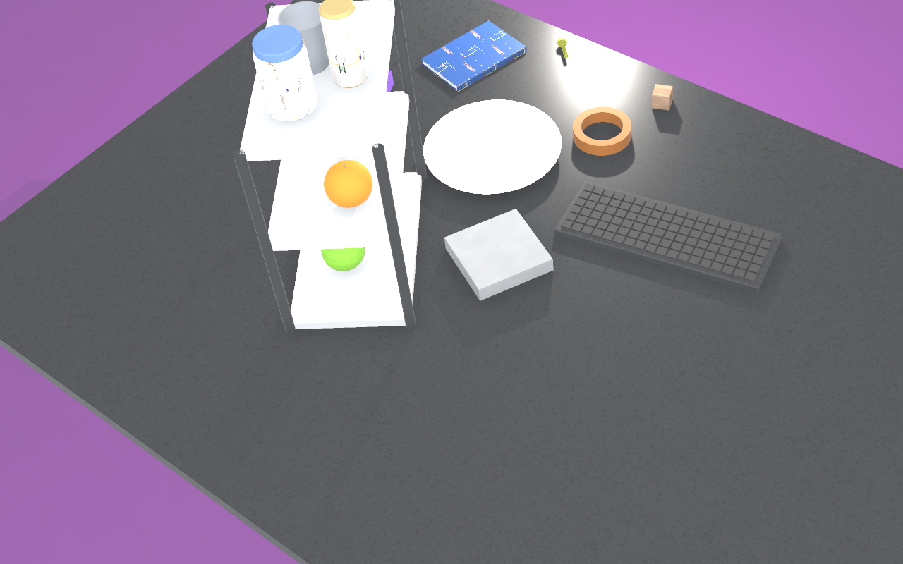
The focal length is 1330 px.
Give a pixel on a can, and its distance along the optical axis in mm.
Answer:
(343, 42), 1905 mm

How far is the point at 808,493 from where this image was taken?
1.893 metres

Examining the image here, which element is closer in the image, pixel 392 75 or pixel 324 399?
pixel 324 399

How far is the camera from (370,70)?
199.6 centimetres

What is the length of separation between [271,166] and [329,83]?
0.507 metres

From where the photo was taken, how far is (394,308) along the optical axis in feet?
7.156

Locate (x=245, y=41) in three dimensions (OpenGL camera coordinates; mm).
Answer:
(-423, 494, -2723)

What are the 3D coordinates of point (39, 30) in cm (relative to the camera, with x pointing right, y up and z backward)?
(-120.5, 73.5, -388.1)

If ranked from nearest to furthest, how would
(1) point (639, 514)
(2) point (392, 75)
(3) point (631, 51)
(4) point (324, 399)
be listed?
(1) point (639, 514), (4) point (324, 399), (2) point (392, 75), (3) point (631, 51)

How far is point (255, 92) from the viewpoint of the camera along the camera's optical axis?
198.7 centimetres

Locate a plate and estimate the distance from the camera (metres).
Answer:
(492, 146), 2.433 metres

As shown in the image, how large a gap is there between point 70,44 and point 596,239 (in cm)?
216.0

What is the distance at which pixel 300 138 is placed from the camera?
6.260 ft

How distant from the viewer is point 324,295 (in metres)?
2.215

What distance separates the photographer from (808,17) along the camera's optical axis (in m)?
3.583

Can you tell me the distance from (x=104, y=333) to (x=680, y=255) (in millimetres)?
970

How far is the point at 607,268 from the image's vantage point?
2.214 m

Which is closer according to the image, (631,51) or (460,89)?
(460,89)

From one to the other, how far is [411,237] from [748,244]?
0.566 meters
